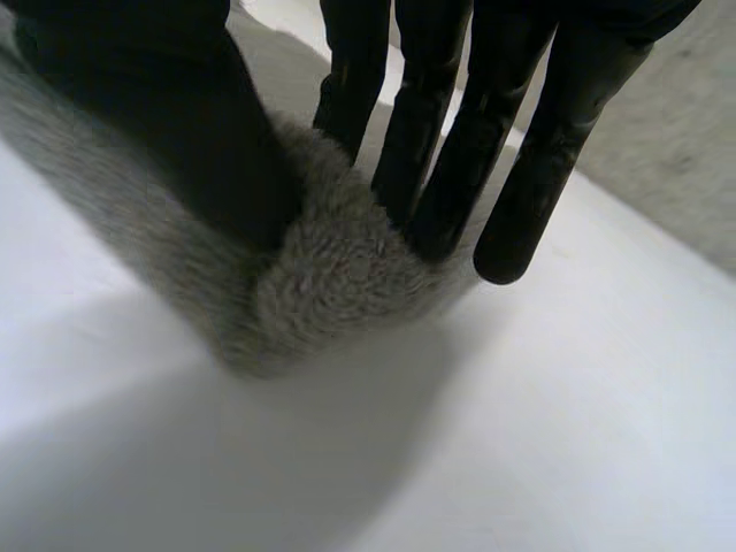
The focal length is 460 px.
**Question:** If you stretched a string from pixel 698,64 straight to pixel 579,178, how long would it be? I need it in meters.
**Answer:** 0.17

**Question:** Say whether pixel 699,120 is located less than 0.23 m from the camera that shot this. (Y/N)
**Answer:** N

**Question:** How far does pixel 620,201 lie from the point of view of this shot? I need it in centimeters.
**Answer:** 56

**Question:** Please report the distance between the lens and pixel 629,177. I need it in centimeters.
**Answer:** 57

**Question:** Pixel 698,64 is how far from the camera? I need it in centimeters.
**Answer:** 50

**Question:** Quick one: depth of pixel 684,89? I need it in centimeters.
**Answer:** 52

